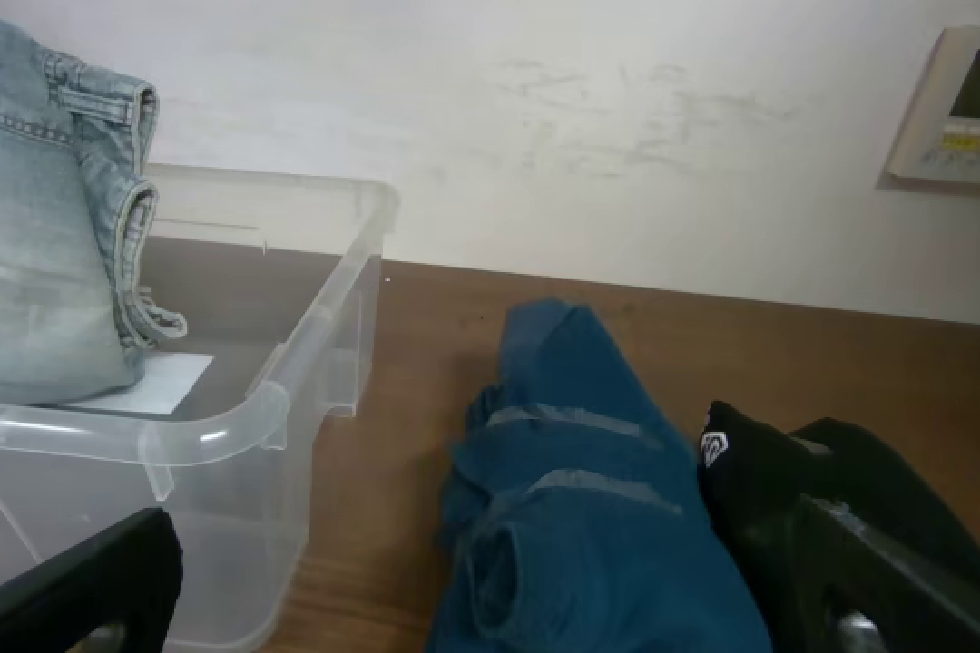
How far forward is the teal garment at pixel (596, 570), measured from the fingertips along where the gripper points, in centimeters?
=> 7.6 centimeters.
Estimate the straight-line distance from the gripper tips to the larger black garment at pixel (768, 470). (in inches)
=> About 10.4 inches from the larger black garment at pixel (768, 470).
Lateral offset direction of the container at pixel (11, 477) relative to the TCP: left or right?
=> Going by the photo, left.
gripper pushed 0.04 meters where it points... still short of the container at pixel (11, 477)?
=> Yes.
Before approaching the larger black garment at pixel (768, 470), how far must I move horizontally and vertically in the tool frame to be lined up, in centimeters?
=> The in-plane displacement from the gripper axis to the larger black garment at pixel (768, 470) amounts to 15.9 centimeters right and 12.3 centimeters down.
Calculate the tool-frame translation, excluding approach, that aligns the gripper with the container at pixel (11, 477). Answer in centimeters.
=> The alignment correction needed for the container at pixel (11, 477) in the end effector's frame is 15.3 centimeters left and 5.9 centimeters down.
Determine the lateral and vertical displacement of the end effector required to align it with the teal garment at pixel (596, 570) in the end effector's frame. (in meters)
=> The in-plane displacement from the gripper axis to the teal garment at pixel (596, 570) amounts to 0.046 meters right and 0.088 meters down.
